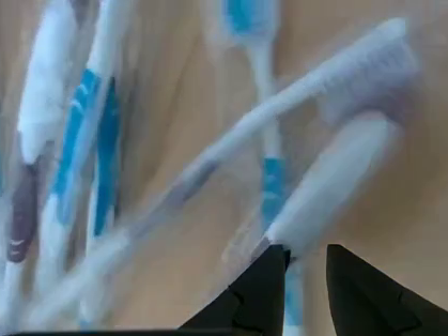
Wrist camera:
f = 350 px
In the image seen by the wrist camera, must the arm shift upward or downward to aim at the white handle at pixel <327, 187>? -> up
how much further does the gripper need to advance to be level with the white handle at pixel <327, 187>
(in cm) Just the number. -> 1.0
